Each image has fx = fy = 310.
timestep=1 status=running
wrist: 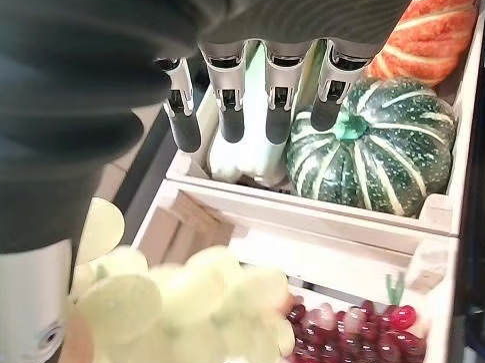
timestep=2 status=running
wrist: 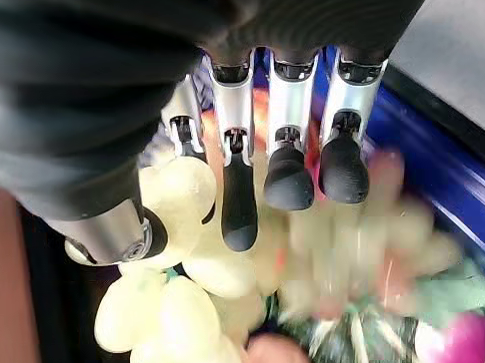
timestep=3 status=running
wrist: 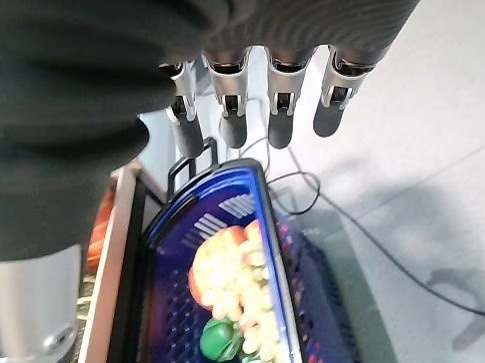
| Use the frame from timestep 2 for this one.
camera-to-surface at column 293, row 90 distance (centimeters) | 12.9 |
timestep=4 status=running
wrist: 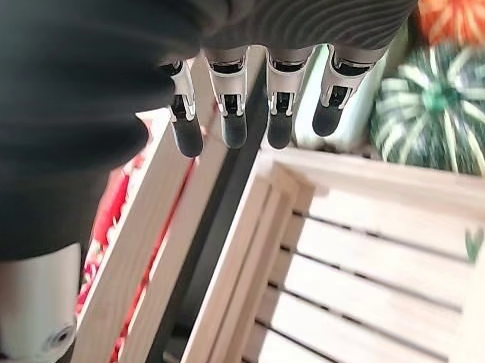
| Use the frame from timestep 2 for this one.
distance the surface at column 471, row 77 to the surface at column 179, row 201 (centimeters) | 55.4 |
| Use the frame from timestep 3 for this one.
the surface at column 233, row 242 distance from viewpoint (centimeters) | 52.8 |
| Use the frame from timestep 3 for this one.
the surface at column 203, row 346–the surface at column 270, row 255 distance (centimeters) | 28.8 |
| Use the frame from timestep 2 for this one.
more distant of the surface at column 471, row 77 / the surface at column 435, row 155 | surface at column 471, row 77 |
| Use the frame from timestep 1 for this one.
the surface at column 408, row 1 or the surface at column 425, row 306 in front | surface at column 408, row 1 |
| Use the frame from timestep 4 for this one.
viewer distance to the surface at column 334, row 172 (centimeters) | 48.5 |
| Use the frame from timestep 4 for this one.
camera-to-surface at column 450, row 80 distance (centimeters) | 42.6 |
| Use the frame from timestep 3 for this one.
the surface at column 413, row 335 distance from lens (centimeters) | 55.0 |
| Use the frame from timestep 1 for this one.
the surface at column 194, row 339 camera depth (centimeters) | 11.5 |
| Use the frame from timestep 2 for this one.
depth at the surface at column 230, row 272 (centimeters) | 12.7 |
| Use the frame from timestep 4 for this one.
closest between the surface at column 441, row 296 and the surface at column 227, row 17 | surface at column 227, row 17 |
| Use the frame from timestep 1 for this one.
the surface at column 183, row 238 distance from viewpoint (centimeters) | 49.3 |
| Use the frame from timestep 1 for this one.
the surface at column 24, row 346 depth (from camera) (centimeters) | 7.1 |
